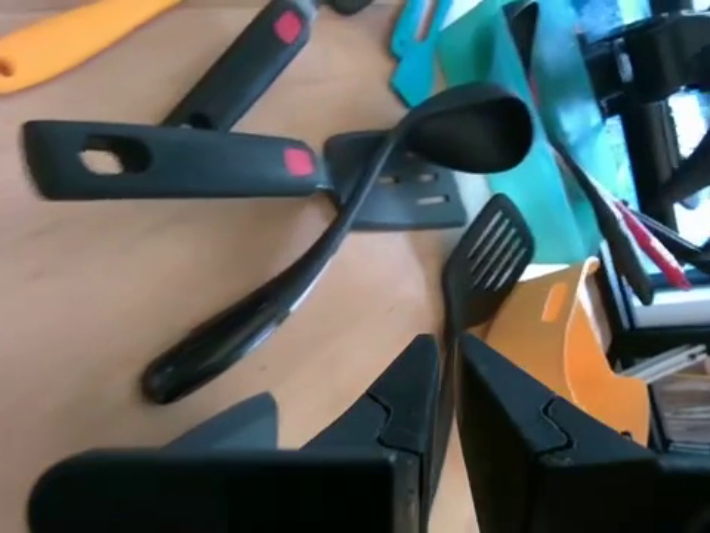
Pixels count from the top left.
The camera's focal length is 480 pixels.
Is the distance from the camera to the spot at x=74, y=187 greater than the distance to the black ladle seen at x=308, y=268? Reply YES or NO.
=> NO
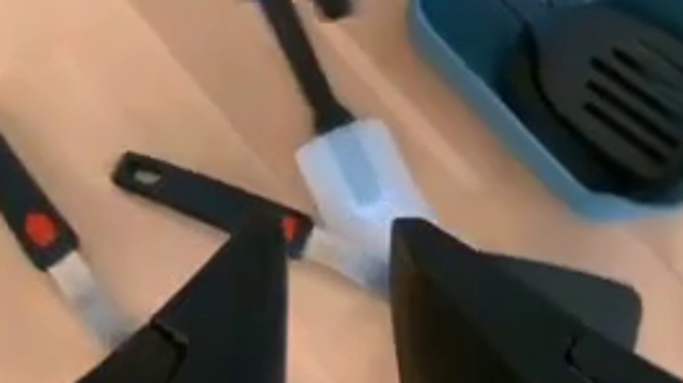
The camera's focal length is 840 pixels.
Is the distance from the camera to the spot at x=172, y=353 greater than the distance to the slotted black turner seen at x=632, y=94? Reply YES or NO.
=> NO
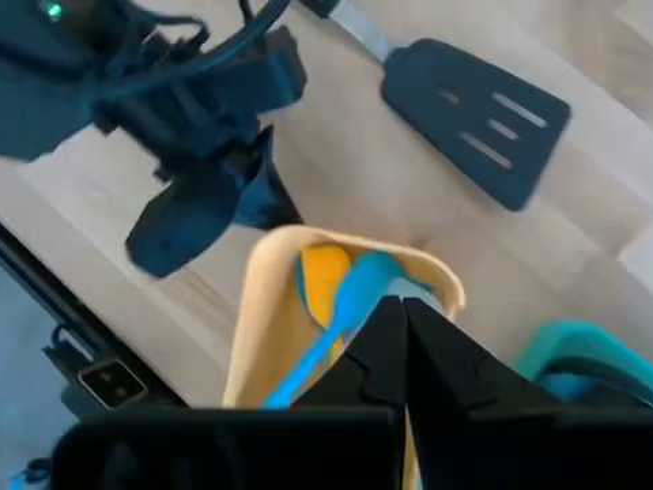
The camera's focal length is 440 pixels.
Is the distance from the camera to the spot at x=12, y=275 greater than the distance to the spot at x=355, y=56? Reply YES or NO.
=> YES
